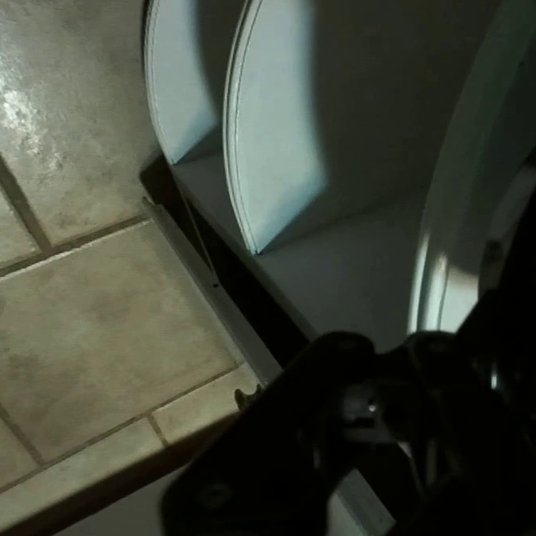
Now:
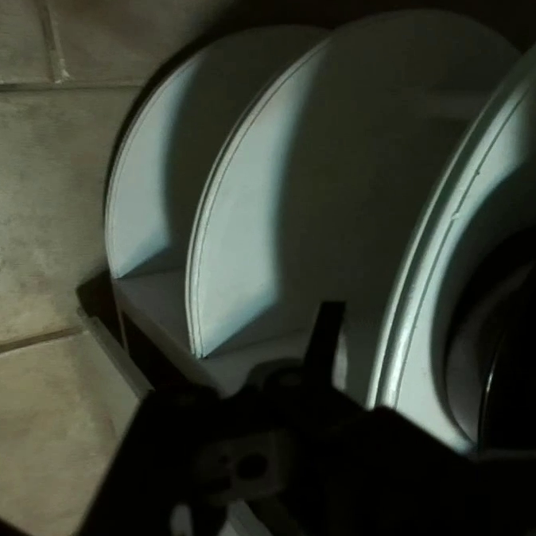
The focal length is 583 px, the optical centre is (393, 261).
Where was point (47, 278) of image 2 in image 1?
[109, 169]
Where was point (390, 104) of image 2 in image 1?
out of view
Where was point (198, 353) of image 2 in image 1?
[252, 249]
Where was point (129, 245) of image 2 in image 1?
[177, 128]
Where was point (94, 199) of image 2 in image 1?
[135, 81]
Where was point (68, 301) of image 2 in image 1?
[134, 188]
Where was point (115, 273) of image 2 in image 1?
[170, 159]
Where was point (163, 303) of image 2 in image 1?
[218, 190]
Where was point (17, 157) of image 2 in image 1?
[48, 47]
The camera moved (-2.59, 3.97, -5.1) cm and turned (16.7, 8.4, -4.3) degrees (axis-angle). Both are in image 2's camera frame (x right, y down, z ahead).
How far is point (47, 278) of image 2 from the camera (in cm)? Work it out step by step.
Same point in image 1: (109, 169)
Lens distortion: small
With the camera's turn undone = (109, 169) rotated by (-16.7, -8.4, 4.3) degrees = (-1, 314)
Parallax in x = -1 − 47 = -48 px
Pixels from centre = -1 − 393 = -394 px
Depth = (focal length × move right − pixels from centre × move ahead) ÷ parallax = (583 × (-2.59) − (-394) × (-5.1)) ÷ (-48) = (-1509.97 − 2009.4) ÷ (-48) = -3519.37 ÷ (-48) = 73.3 cm
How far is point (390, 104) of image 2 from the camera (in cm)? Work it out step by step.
Same point in image 1: out of view, so can't triangulate
Depth ≈ 57.4 cm
